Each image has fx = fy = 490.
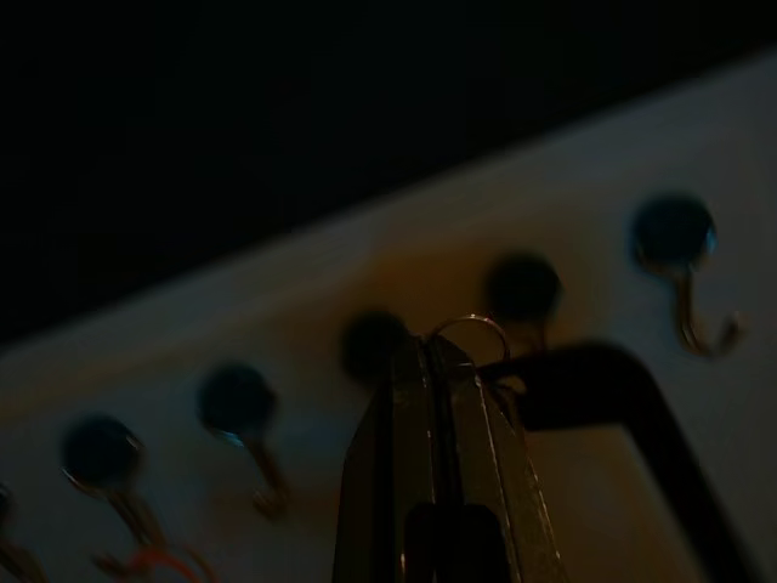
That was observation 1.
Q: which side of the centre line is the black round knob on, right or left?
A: right
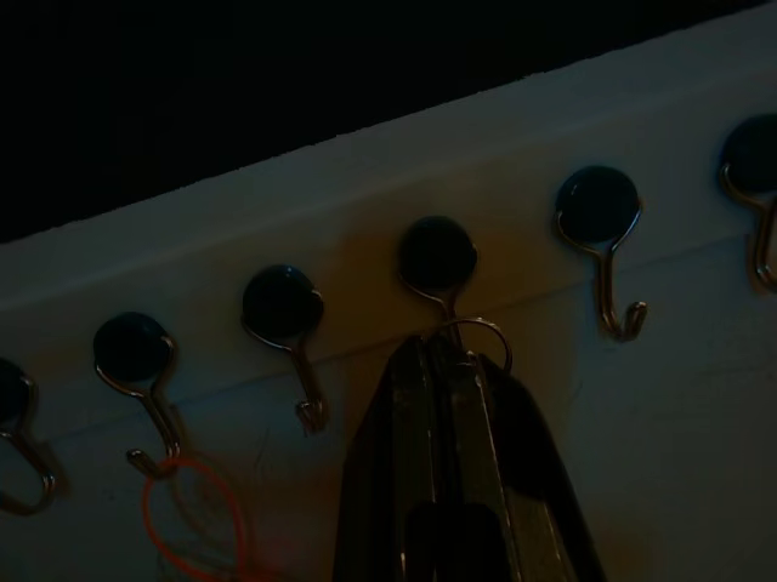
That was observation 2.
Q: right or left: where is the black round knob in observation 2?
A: left
